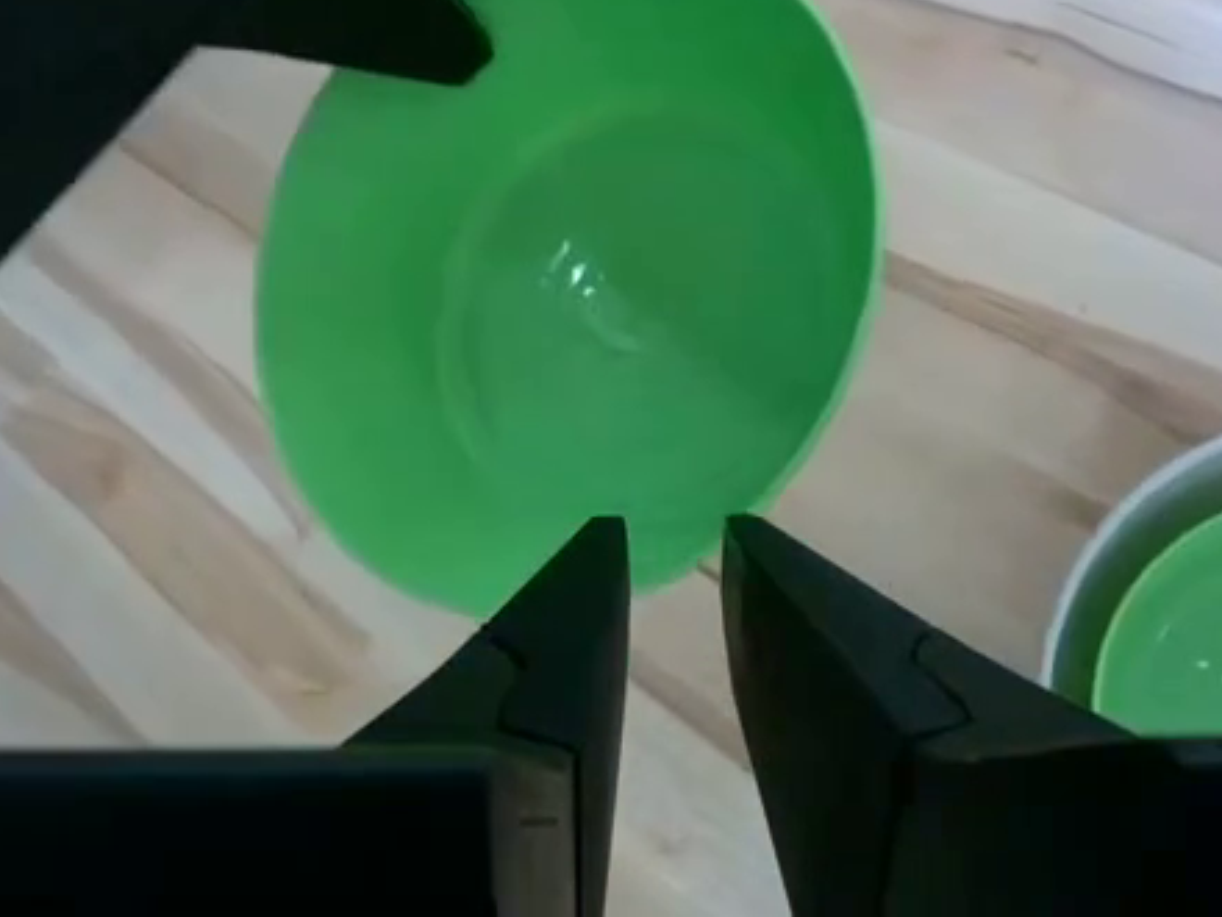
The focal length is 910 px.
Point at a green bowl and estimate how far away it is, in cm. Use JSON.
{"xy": [573, 240], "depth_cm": 19.5}
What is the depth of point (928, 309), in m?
0.313
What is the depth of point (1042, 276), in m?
0.305
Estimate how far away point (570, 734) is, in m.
0.061
